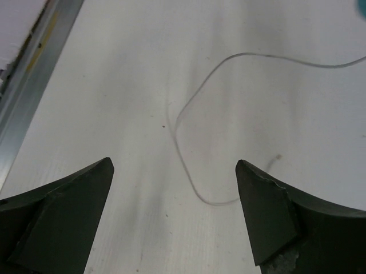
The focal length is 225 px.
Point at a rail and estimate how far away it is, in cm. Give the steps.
Pixel: (34, 63)
Edges: (6, 79), (42, 94)
Span in pixels = √((42 - 6)² + (94 - 79)²) = 39 px
Physical span ≈ 4.5 cm
Distance from the camera = focal length × physical span / span in pixels = 225 × 4.5 / 39 = 26.0 cm
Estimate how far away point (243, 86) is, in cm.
36.7
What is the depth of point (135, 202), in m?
0.263
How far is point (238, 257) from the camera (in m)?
0.278
